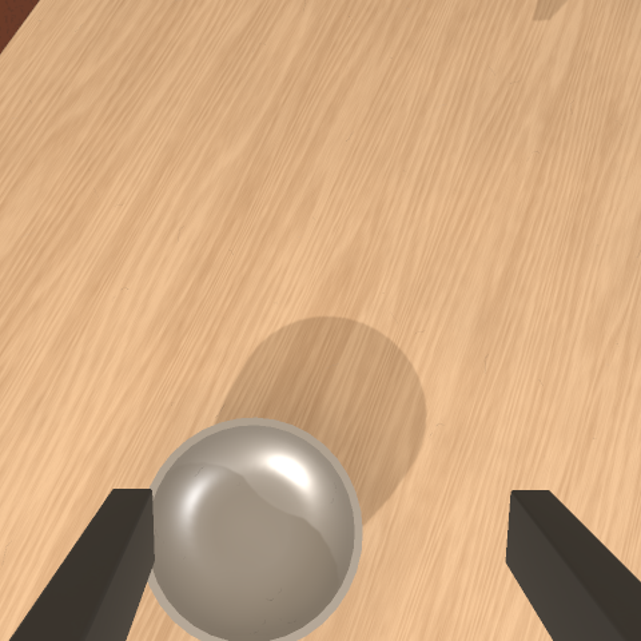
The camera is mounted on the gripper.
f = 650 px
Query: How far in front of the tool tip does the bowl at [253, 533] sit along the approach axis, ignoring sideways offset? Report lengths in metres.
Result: 0.115
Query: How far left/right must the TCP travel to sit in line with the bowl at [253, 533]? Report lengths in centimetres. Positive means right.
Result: -2.2
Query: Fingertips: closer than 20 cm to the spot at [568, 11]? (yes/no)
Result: no
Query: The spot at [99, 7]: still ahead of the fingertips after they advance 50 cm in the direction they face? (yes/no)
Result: no
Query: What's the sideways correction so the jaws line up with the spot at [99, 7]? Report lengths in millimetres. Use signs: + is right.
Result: -107
